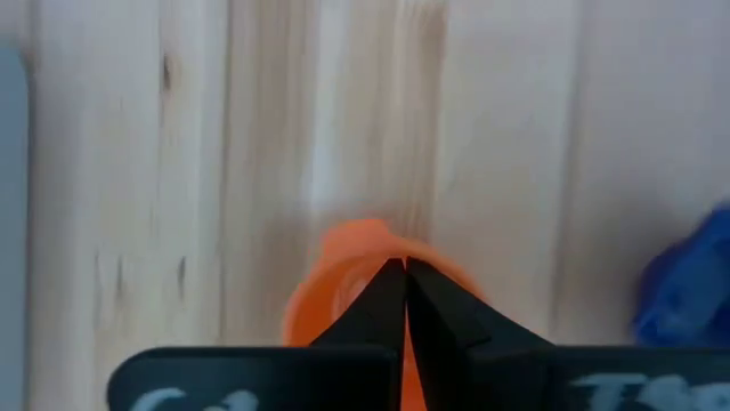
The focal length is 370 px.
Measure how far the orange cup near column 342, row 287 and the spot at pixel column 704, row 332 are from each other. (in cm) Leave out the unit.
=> 10.7
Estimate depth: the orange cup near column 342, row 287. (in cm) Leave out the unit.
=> 13.2
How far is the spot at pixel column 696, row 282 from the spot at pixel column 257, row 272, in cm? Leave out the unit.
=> 13.6
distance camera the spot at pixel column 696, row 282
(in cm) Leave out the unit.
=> 9.9
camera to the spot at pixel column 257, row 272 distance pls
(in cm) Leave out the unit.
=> 13.7
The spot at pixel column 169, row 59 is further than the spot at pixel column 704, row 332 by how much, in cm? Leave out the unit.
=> 3.4
